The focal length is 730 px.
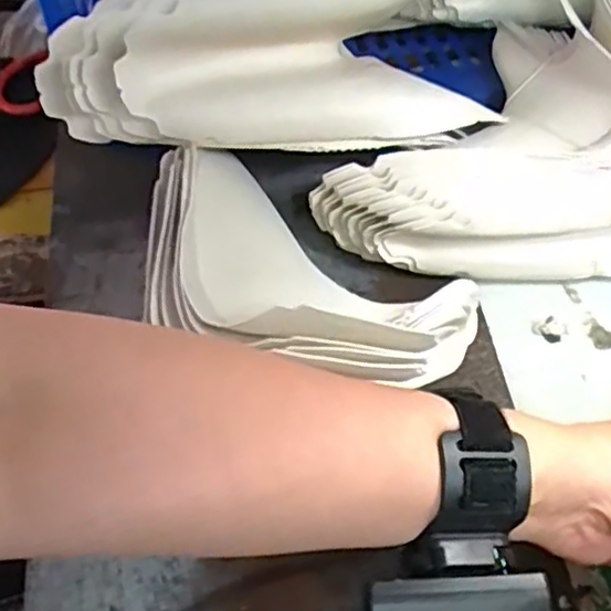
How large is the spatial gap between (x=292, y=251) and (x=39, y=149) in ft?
1.049

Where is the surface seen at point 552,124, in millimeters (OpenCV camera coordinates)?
(142, -104, 405)

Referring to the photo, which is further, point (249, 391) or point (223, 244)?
point (223, 244)

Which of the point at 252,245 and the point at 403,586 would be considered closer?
the point at 403,586

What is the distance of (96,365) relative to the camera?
24.3cm

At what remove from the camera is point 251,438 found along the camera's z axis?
251 mm

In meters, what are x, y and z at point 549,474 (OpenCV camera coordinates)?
(0.095, 0.066, 0.283)

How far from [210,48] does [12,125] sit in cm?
29.3

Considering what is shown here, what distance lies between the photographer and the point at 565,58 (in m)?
0.424

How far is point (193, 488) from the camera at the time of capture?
24.4cm

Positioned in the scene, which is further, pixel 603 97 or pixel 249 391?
pixel 603 97

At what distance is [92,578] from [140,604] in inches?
1.08

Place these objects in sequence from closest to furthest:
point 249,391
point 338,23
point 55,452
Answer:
point 55,452 → point 249,391 → point 338,23

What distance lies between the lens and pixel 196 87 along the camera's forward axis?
1.298 ft

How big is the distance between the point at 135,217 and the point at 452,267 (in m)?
0.206

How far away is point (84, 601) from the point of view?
0.359 metres

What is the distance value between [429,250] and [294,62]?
138 millimetres

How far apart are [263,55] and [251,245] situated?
116mm

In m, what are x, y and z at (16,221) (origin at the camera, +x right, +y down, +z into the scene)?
(-0.214, -0.063, 0.557)

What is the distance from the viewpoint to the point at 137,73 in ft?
1.314

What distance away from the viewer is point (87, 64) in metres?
0.400

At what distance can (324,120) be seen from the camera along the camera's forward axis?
1.297ft

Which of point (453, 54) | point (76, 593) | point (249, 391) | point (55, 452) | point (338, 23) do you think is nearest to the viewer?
point (55, 452)
